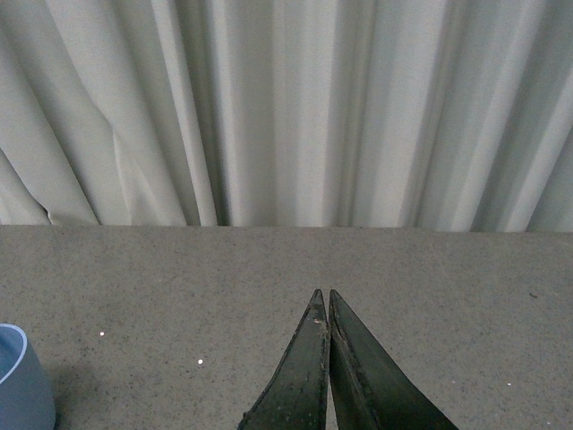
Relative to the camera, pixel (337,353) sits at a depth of 8 cm.
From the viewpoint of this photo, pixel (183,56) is 47 cm away.
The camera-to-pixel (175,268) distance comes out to 53 cm.
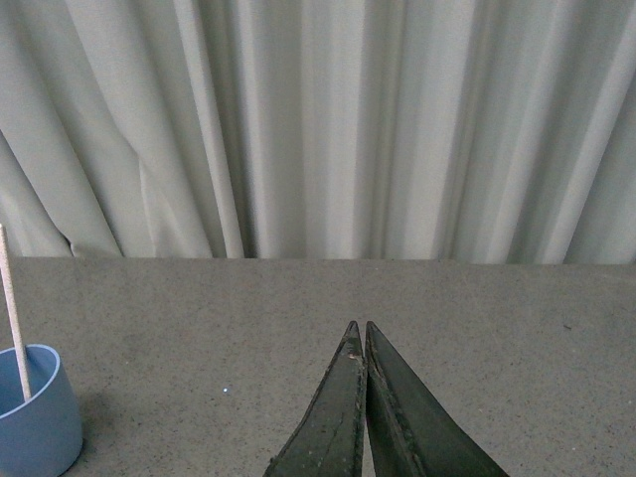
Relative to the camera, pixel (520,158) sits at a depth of 58 cm.
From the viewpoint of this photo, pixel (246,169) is 61 cm away.
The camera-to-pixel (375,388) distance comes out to 8 cm.
